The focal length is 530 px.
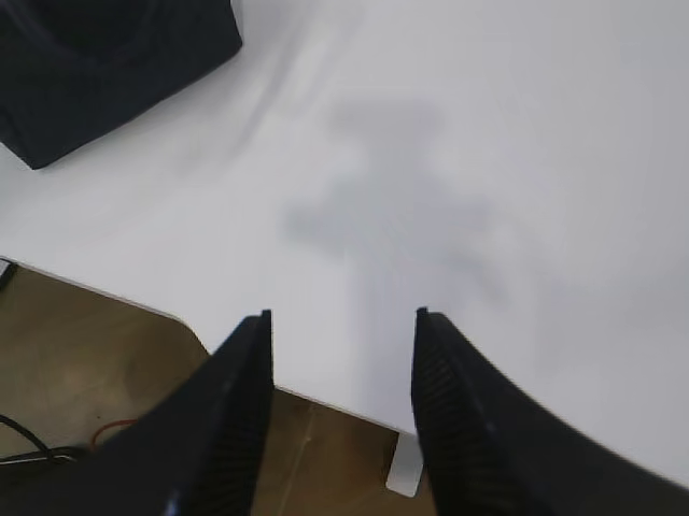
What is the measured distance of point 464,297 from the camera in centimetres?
45.0

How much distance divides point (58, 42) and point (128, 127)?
12.3cm

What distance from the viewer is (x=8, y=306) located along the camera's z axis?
1297 mm

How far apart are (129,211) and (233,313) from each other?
0.13 meters

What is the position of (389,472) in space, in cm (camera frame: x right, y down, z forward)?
(9.8, 54.2, 123.0)

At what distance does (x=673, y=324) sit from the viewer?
45.4cm

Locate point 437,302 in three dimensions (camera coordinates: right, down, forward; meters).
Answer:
(0.077, 0.054, 0.445)

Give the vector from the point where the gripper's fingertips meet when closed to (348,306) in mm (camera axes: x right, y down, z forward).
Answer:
(2, 31, 317)

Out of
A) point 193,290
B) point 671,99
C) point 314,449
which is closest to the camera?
point 193,290

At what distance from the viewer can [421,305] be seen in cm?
44.3

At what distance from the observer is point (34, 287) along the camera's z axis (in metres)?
1.32

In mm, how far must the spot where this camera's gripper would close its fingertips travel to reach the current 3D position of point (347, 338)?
310

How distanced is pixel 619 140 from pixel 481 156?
0.482 ft

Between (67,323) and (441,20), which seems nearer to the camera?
(441,20)

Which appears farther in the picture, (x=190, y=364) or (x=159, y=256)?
(x=190, y=364)

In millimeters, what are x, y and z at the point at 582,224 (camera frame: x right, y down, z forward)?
(218, -13, 491)

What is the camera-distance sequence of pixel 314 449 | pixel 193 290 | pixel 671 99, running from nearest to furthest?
pixel 193 290
pixel 671 99
pixel 314 449

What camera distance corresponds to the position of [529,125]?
537 mm

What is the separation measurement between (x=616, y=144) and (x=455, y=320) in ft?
0.86

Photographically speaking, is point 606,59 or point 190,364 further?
point 190,364

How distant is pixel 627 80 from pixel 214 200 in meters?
0.45

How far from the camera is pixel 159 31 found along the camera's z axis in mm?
443

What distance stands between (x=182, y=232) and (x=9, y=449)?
1.05m

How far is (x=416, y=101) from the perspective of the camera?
21.23 inches

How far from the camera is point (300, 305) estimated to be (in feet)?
1.43

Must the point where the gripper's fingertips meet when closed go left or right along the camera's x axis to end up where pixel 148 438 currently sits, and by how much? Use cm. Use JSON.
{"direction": "left", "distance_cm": 2.6}

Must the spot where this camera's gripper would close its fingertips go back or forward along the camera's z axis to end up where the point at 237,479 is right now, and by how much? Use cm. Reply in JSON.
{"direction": "back", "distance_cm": 3.5}
